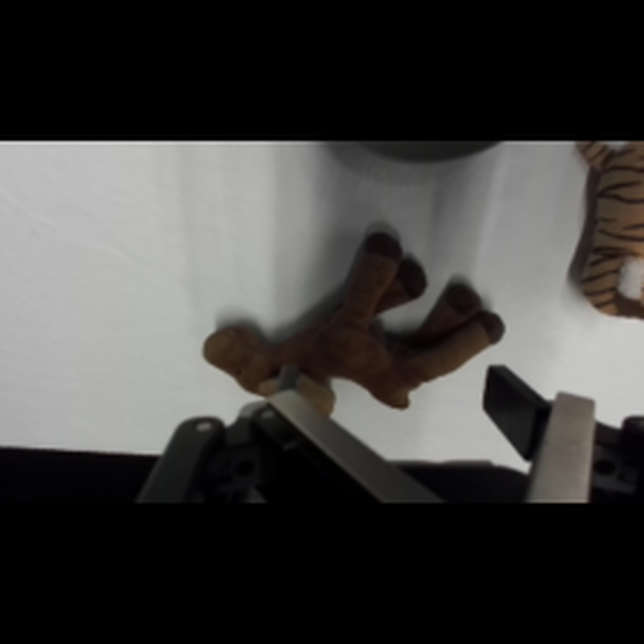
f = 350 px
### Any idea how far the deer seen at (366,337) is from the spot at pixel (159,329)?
19.8 centimetres

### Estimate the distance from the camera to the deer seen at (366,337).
28.7 centimetres

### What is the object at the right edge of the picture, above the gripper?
A striped tiger soft toy

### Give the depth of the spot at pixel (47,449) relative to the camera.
39.8 centimetres

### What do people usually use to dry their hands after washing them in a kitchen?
A towel

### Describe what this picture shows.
A robot gripper reaches over a white surface where a brown plush animal lies on its side, with a striped plush toy at the edge and part of a dark round object at the top.

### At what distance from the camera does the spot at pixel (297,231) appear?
29.3 centimetres

